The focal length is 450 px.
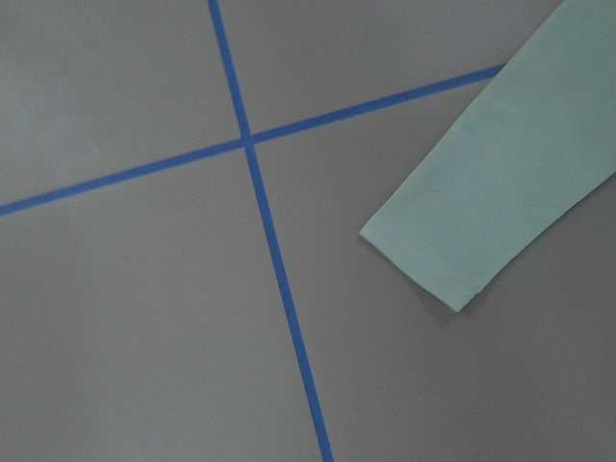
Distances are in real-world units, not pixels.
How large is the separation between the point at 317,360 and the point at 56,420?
269 mm

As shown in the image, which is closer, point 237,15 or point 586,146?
point 586,146

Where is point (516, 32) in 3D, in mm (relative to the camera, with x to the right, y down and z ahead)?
(204, -198, 438)

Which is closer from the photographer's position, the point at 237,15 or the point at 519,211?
the point at 519,211

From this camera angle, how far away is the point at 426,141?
0.436 metres

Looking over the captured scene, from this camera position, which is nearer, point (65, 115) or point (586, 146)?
point (586, 146)

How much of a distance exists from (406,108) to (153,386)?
370mm

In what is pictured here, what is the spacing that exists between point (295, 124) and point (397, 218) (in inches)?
5.35

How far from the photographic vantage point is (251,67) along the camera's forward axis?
453mm

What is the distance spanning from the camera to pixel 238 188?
0.445m

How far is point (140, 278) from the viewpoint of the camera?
17.48 inches

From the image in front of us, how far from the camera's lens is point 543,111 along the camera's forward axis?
43.0 cm

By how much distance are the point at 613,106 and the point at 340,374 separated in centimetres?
36.6

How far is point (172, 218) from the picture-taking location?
44.7 centimetres

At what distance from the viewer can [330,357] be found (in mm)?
427

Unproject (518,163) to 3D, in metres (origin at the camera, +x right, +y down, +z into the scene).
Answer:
(0.201, -0.068, 0.428)

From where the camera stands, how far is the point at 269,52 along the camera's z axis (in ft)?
1.486

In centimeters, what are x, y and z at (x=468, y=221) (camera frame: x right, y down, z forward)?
(15.2, -1.1, 42.8)

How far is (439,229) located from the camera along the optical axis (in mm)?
429

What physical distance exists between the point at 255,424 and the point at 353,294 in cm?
15.7

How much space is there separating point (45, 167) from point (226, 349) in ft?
0.865
